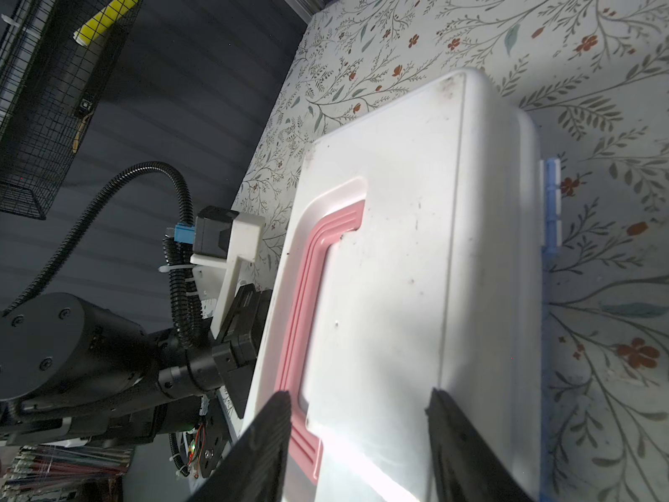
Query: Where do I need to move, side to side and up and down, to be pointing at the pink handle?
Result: 0.008 m to the left and 0.026 m up, roughly.
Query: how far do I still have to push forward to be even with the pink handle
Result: Something like 0.090 m.
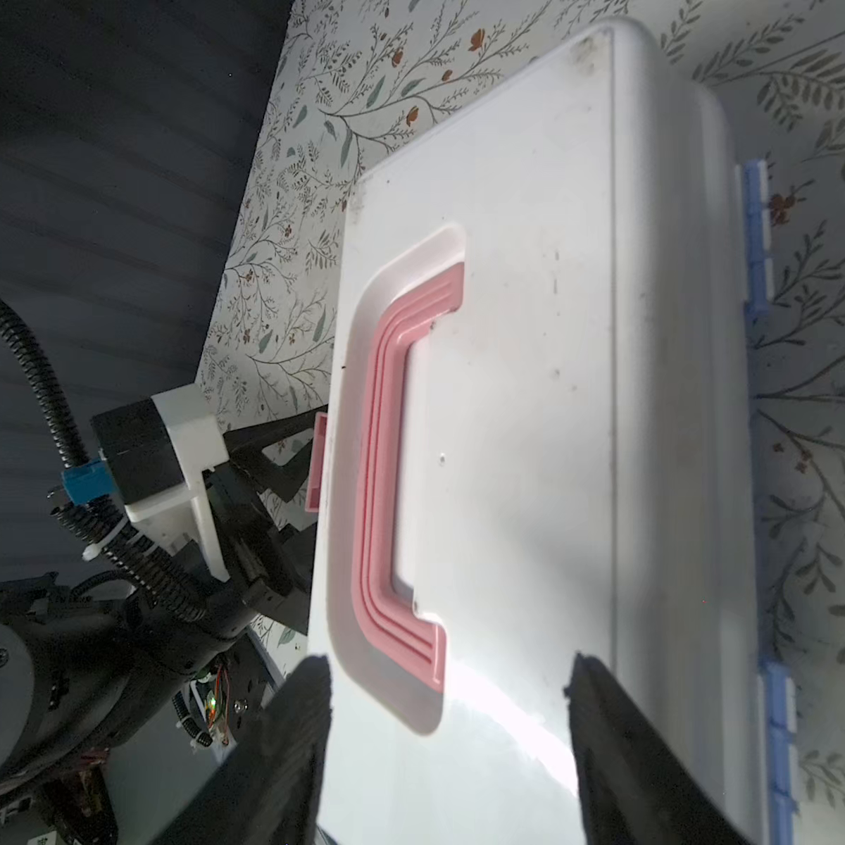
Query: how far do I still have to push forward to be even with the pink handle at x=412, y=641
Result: Something like 0.036 m.
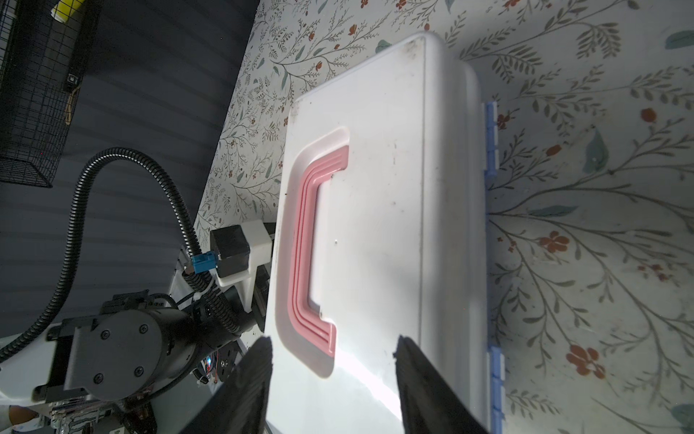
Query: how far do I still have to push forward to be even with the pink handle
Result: Something like 0.038 m.
